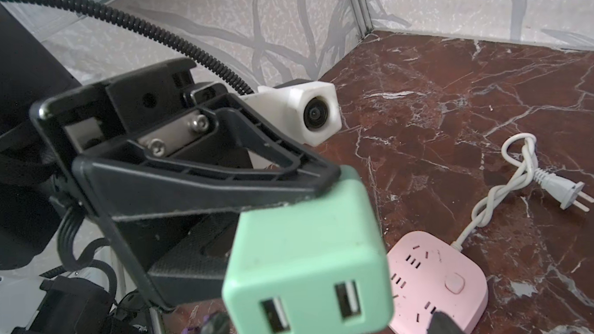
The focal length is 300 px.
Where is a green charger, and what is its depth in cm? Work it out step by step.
Position in the image: (307, 289)
Edge pixels: (222, 290), (382, 241)
Apparent span = √((382 − 222)² + (290 − 241)²) = 167 px
True span ≈ 3.8 cm
Distance from the camera = focal length × true span / apparent span = 300 × 3.8 / 167 = 6.8 cm
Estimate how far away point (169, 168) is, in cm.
10.0
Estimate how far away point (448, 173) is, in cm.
41.0
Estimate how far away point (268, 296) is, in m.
0.068
